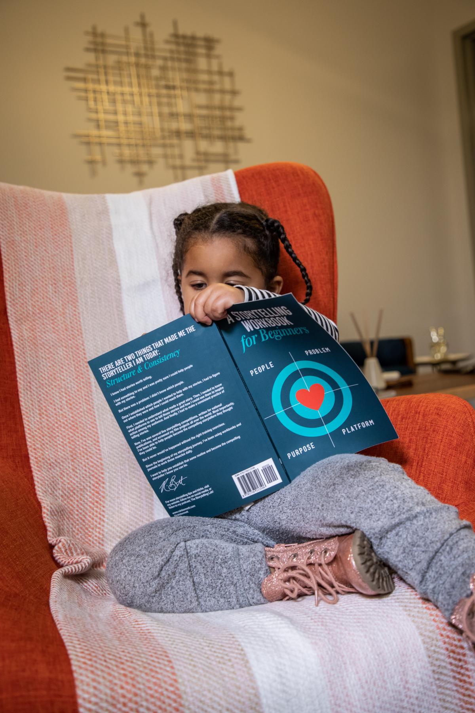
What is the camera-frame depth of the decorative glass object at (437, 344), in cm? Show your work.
Edges: (438, 327), (439, 361)
Physical size across the view: about 13.8 cm
Apparent size = sqrt((439 - 438)^2 + (361 - 327)^2) = 34 px
Focal length: about 570 px
Depth = focal length * physical size / apparent size = 570 * 13.8 / 34 = 231.4 cm
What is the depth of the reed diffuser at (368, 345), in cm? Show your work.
Edges: (379, 310), (386, 386)
Physical size across the view: about 23.6 cm
Apparent size = sqrt((386 - 379)^2 + (386 - 310)^2) = 76 px
Depth = focal length * physical size / apparent size = 570 * 23.6 / 76 = 177.0 cm
